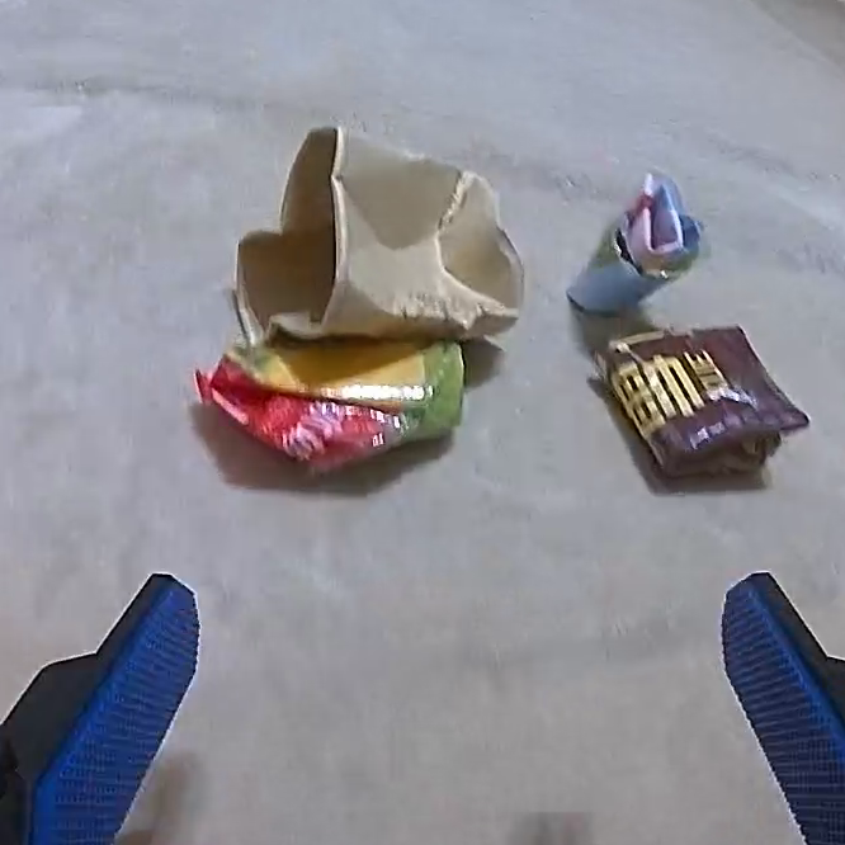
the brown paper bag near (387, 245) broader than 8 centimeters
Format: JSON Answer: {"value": false}
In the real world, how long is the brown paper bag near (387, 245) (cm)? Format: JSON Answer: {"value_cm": 7.6}
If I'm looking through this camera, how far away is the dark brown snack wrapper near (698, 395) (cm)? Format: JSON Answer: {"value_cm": 24.0}
